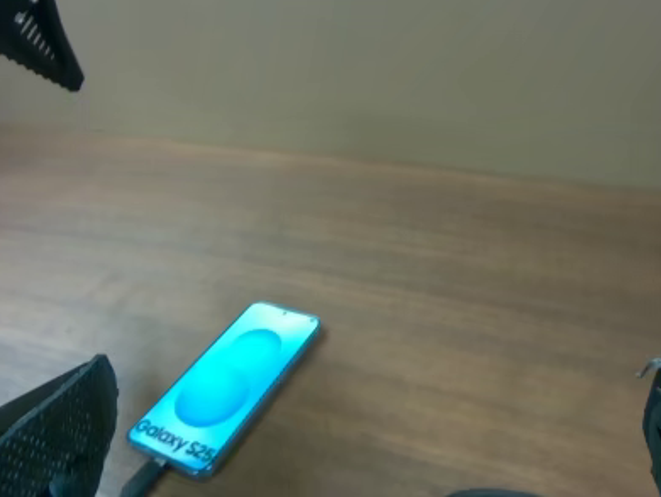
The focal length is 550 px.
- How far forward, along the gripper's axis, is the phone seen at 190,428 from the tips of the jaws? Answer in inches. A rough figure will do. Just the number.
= 7
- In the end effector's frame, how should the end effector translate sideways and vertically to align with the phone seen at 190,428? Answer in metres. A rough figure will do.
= 0.13 left, 0.22 down
